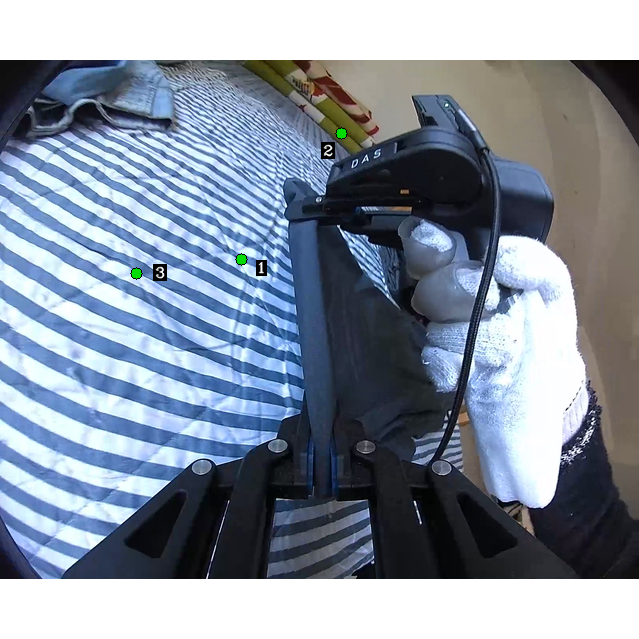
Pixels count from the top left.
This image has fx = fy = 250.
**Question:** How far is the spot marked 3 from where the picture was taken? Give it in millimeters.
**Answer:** 133

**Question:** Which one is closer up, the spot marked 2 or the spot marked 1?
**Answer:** spot marked 1

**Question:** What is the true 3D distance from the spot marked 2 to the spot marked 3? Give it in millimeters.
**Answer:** 1519

